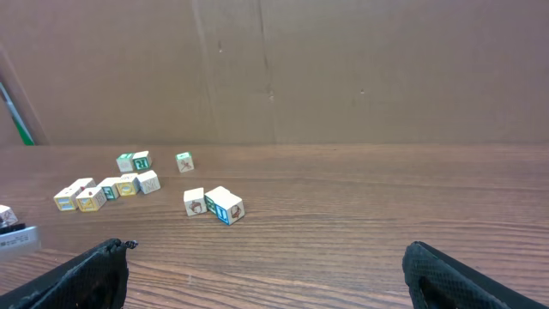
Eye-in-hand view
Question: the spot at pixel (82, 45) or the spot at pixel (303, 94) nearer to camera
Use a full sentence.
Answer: Of the two, the spot at pixel (82, 45) and the spot at pixel (303, 94), the one nearest the camera is the spot at pixel (303, 94).

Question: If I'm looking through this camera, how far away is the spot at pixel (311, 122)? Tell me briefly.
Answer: The spot at pixel (311, 122) sits 61.6 centimeters from the camera.

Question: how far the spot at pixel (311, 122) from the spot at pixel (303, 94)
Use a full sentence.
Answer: The spot at pixel (303, 94) lies at a distance from the spot at pixel (311, 122) of about 6.4 centimeters.

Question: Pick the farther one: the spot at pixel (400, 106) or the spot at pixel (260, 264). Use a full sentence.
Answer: Between the spot at pixel (400, 106) and the spot at pixel (260, 264), the greater distance from the camera belongs to the spot at pixel (400, 106).

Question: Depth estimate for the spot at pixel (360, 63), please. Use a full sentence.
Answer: The spot at pixel (360, 63) appears at a camera distance of 54.0 centimeters.

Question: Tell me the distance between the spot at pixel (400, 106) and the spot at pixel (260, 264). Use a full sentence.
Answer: The distance from the spot at pixel (400, 106) to the spot at pixel (260, 264) is 41.7 centimeters.

